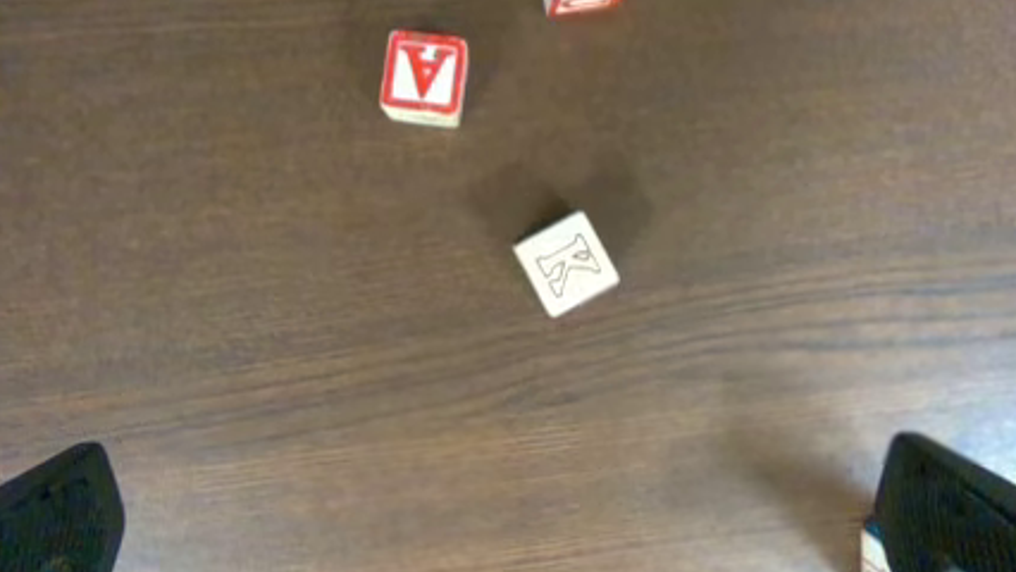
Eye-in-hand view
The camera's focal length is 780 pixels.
the red-faced cube at [423, 79] width estimate (mm)	33
